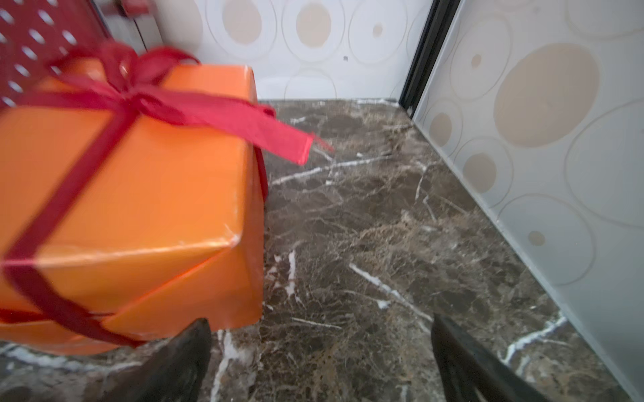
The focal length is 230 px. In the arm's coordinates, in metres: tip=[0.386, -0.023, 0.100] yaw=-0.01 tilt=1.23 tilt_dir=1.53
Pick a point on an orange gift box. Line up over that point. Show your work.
Orange gift box: at (133, 195)
Going straight down, the gripper lands at: (311, 369)
Gap right in the image ≈ -0.086 m
Gap up in the image ≈ 0.041 m
Image right, in the arm's axes = (cos(yaw), sin(yaw)) = (cos(-0.01), sin(-0.01)) = (1.000, -0.010)
Image up, in the arm's axes = (-sin(yaw), cos(yaw)) = (0.010, 1.000)
Move = gap right * image right + gap up * image up = -0.086 * (1.000, -0.010) + 0.041 * (0.010, 1.000) = (-0.086, 0.042) m
Goal = tip + move = (0.386, -0.023) + (-0.086, 0.042) = (0.300, 0.019) m
Distance to move = sqrt((-0.086)^2 + 0.042^2) = 0.096 m
Lined up before the move (within 0.02 m)? 0.096 >= 0.02, so no
